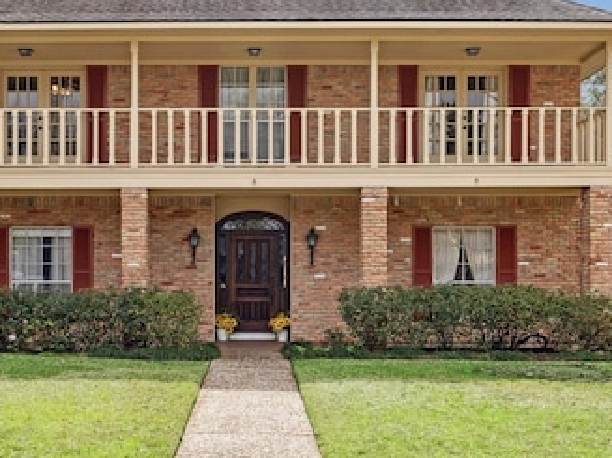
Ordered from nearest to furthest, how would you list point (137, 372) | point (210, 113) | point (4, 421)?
point (4, 421) → point (137, 372) → point (210, 113)

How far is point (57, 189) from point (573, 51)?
389 inches

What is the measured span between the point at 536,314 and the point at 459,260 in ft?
9.07

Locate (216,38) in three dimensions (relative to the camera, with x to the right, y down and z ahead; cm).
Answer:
(-156, -332, 1460)

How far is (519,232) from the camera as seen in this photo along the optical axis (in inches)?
643

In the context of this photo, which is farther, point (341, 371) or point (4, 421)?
point (341, 371)

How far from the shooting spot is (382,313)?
45.2 ft

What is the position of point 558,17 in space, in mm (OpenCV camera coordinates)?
(4308, -3617, 14598)

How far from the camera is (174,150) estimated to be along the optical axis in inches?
631

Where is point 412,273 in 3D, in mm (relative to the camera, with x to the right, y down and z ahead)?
(2016, 849, 16232)

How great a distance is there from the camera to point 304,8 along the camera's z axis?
15.1m

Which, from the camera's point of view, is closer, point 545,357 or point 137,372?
point 137,372

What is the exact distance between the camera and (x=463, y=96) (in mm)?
16377

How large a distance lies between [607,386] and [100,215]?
955 cm

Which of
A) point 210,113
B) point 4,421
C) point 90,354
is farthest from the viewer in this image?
point 210,113

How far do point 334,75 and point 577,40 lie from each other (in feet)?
14.5

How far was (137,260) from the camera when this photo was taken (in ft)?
47.4

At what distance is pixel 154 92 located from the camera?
16.0 m

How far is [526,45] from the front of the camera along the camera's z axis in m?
15.8

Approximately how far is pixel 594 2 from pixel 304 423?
11589 millimetres

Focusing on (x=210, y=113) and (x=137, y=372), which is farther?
(x=210, y=113)

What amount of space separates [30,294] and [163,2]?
5.76 meters

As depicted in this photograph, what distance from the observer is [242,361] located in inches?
521
